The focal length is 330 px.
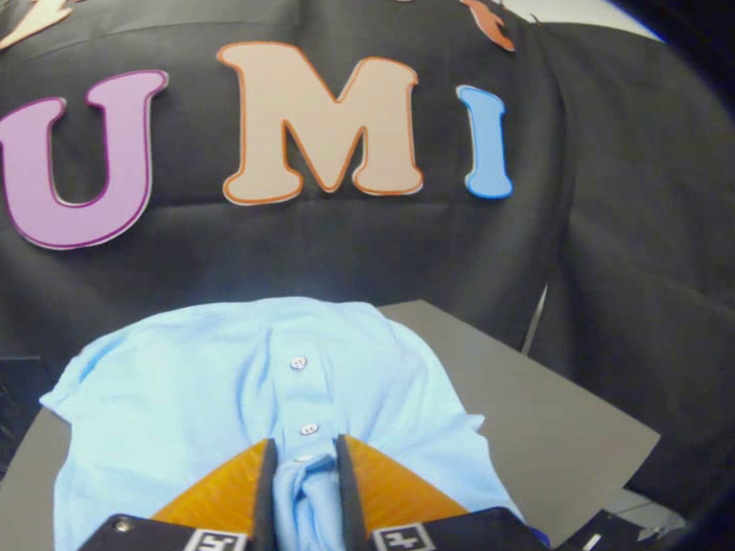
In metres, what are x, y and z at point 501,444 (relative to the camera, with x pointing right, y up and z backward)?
(0.082, -0.106, -0.157)

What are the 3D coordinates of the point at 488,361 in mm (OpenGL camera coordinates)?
(98, -74, -245)

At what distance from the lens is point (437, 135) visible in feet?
1.76

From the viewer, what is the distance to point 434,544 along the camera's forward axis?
0.05m

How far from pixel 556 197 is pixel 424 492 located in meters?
0.86

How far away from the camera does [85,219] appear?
0.35 m

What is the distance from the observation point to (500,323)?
767 millimetres

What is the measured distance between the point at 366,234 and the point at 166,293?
1.088 feet

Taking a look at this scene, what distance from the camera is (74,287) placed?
1.190 feet

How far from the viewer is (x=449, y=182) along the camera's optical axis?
577 mm

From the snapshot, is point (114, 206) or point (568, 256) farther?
point (568, 256)

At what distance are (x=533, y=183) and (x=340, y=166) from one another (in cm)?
47.2

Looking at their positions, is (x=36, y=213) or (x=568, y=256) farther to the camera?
(x=568, y=256)

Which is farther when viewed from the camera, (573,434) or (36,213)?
(36,213)

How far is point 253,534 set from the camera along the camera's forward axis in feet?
0.18

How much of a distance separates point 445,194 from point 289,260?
311 mm

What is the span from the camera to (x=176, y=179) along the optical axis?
1.277 feet

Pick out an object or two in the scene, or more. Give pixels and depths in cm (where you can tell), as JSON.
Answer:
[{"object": "flat grey board", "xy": [547, 410], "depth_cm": 18.4}, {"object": "light blue shirt", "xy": [201, 400]}]
